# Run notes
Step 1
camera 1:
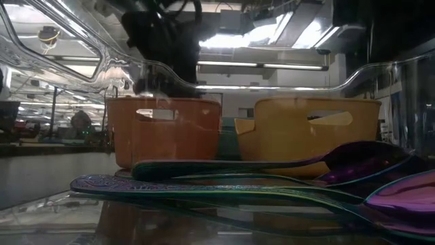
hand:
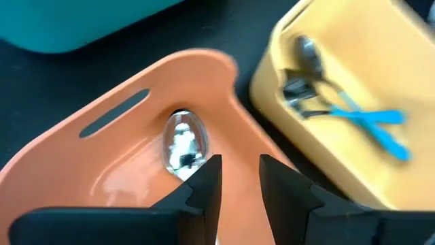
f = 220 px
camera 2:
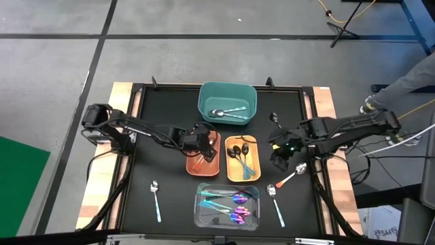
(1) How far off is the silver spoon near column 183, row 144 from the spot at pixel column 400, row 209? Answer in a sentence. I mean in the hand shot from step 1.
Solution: Taking depth into account, the spot at pixel column 400, row 209 and the silver spoon near column 183, row 144 are 20.3 cm apart.
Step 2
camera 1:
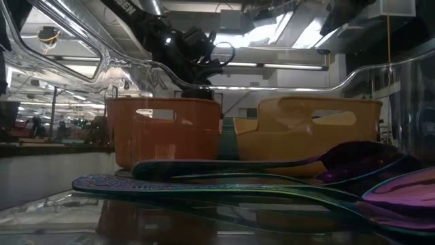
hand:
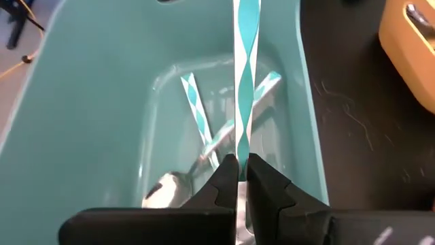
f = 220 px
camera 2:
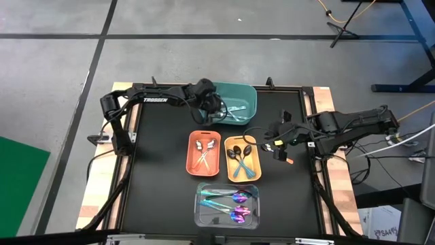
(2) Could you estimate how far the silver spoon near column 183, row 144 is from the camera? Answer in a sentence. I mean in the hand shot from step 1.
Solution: From the lens, the silver spoon near column 183, row 144 is about 17.1 cm away.
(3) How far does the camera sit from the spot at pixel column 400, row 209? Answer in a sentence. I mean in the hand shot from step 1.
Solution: The spot at pixel column 400, row 209 has a depth from the camera of 19.7 cm.
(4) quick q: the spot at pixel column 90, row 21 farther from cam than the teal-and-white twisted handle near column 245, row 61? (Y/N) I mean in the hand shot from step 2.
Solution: Y
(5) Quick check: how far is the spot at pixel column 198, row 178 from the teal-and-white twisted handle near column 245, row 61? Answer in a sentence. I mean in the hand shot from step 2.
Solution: The direct distance between the spot at pixel column 198, row 178 and the teal-and-white twisted handle near column 245, row 61 works out to 15.1 cm.
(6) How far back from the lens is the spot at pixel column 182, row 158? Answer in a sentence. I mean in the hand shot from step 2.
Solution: Judging by eye, the spot at pixel column 182, row 158 is 22.3 cm from the camera.
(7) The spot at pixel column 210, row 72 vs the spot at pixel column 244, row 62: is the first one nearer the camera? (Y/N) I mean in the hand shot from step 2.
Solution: N
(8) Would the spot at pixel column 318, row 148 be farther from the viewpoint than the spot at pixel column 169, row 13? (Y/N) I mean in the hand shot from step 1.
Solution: N
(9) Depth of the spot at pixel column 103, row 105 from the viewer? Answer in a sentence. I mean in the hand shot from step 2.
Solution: The spot at pixel column 103, row 105 appears at a camera distance of 19.9 cm.
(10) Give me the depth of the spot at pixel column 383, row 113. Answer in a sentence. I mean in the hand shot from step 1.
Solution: Looking through the camera, the spot at pixel column 383, row 113 is about 24.7 cm away.
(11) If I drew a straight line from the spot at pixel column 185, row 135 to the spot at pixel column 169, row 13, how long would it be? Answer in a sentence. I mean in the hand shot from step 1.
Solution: The direct distance between the spot at pixel column 185, row 135 and the spot at pixel column 169, row 13 works out to 13.8 cm.
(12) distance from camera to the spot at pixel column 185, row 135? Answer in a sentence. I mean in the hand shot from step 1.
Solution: The estimated depth of the spot at pixel column 185, row 135 from the camera is 17.0 cm.
